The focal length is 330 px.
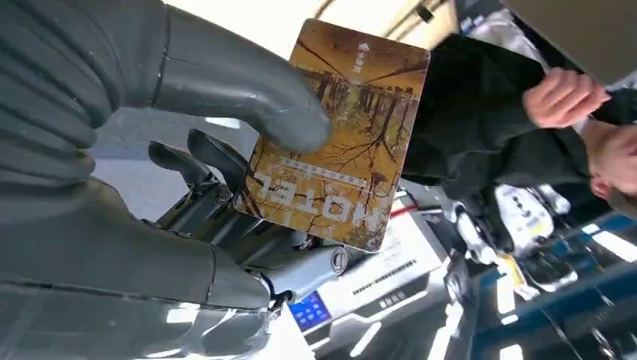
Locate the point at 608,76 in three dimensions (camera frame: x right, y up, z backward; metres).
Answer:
(0.216, 0.079, -0.241)

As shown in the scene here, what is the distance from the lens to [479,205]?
5.968 ft

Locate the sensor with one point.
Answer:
(353, 282)

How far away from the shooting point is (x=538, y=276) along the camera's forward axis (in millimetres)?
1765

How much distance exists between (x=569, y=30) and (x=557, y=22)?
0.52 inches

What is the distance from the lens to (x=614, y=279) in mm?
2979

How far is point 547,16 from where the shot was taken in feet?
0.91

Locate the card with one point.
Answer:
(342, 135)

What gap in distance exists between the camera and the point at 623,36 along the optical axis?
0.24 meters

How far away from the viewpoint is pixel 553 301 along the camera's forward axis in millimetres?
3243

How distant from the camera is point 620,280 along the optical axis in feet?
9.70

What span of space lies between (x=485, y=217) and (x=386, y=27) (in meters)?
1.69

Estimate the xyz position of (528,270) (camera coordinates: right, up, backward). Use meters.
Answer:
(1.171, -0.492, -1.801)

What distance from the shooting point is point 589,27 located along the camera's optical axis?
257 millimetres
